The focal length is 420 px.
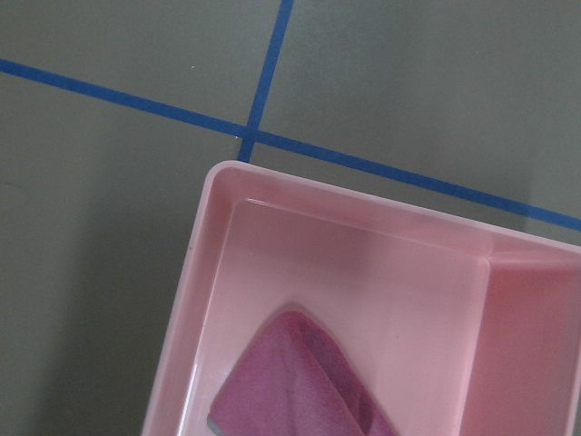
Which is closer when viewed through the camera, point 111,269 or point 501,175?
point 111,269

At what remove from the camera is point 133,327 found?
13.03 inches

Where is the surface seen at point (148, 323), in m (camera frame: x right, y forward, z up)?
(-0.113, 0.332, -0.085)

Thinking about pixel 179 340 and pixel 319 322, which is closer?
pixel 179 340

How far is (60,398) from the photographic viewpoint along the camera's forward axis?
0.32 meters

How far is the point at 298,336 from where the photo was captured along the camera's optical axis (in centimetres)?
31.7

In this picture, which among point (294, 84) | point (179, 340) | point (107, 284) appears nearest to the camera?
point (179, 340)

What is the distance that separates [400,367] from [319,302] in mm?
86

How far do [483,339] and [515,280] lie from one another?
0.06 meters

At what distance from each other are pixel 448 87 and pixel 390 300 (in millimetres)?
189

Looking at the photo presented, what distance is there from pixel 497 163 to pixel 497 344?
152 mm

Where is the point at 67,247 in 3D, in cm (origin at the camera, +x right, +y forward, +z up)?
(-17.6, 33.0, -2.4)

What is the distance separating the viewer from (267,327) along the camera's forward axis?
33.0 cm

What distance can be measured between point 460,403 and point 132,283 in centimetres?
28.3

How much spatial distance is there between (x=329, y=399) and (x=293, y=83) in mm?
249

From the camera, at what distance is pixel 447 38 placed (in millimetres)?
367

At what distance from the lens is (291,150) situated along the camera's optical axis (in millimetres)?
349

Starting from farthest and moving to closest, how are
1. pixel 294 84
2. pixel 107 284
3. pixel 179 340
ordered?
pixel 294 84, pixel 107 284, pixel 179 340

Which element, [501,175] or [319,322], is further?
[501,175]

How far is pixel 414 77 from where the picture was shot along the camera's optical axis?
36.2 cm

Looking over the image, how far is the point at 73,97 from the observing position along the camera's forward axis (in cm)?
33.7

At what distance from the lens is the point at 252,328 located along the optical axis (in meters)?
0.34

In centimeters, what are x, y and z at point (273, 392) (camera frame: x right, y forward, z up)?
(-1.3, 31.5, -13.2)
